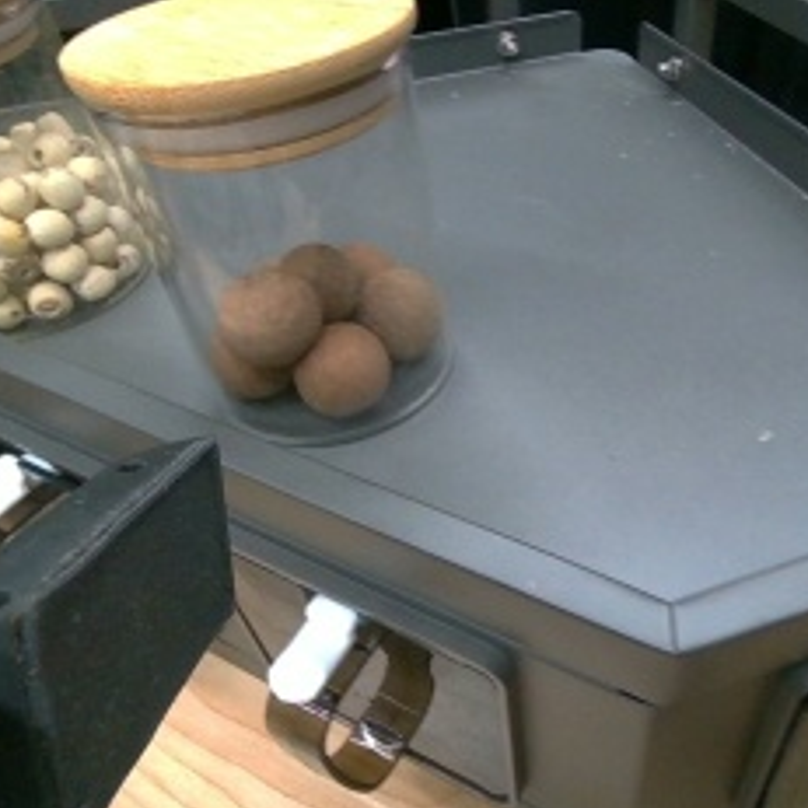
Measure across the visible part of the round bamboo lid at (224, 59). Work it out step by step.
Actual span ≈ 5.9 cm
Edges: (61, 59), (386, 59)
Span in the image = 386 - 61 = 325 px
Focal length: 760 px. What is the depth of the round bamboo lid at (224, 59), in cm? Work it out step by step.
Distance from the camera = focal length * actual span / span in the image = 760 * 5.9 / 325 = 13.8 cm
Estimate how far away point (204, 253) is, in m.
0.15
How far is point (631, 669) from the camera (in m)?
0.13
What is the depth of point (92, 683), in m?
0.07
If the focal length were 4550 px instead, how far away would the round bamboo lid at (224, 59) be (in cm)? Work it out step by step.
Distance from the camera = focal length * actual span / span in the image = 4550 * 5.9 / 325 = 82.6 cm
